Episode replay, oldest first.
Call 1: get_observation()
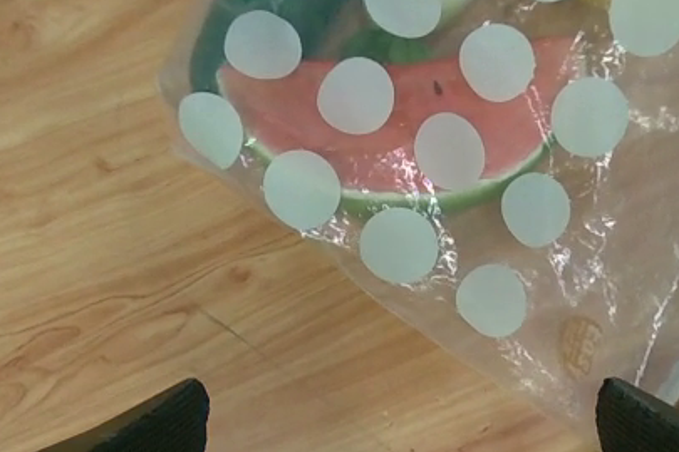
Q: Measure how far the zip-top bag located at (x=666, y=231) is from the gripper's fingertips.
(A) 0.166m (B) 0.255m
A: (A)
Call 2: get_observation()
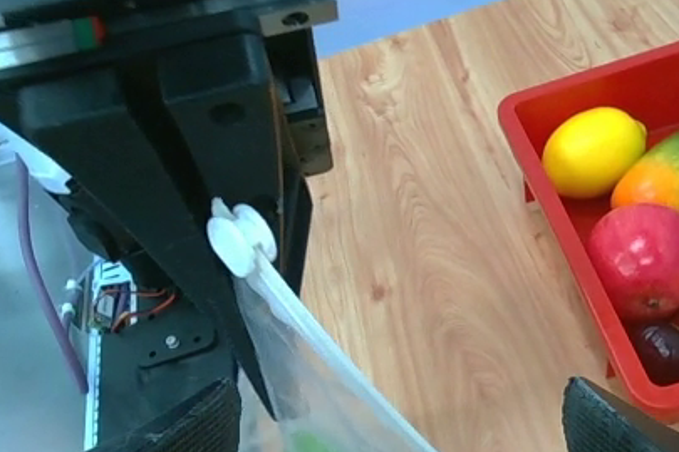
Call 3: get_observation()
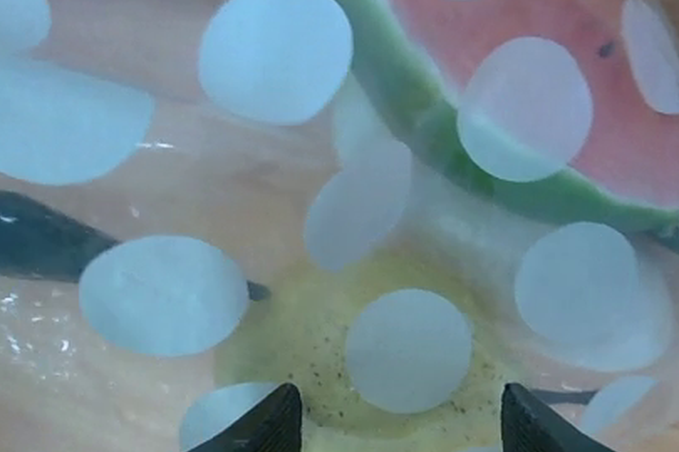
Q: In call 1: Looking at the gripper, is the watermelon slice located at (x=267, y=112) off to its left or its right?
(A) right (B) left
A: (B)
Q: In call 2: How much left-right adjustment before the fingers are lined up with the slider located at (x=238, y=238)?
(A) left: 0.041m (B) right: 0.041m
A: (A)
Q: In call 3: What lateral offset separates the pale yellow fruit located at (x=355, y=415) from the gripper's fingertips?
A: Left: 0.010m
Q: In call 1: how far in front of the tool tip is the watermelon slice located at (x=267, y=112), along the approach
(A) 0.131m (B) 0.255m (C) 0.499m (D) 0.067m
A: (A)
